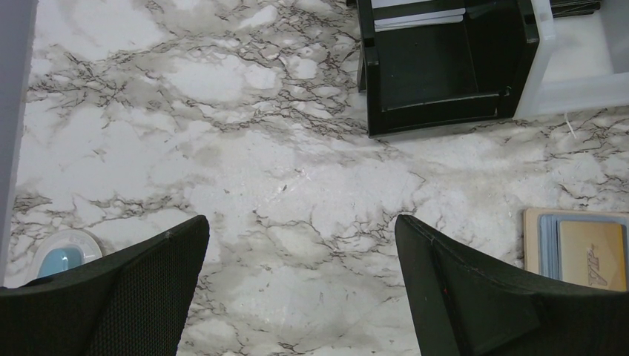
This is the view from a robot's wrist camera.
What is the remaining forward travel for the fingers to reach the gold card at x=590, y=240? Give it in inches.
1.9
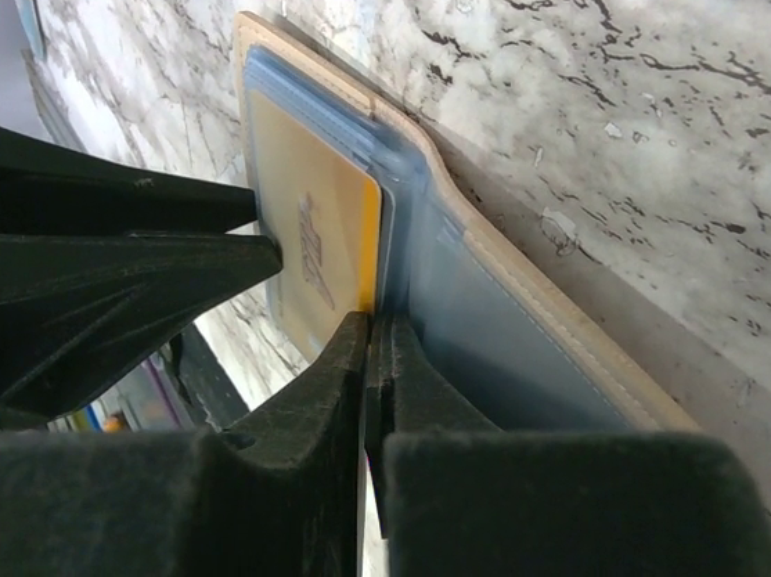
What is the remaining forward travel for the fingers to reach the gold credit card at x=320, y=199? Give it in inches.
1.0
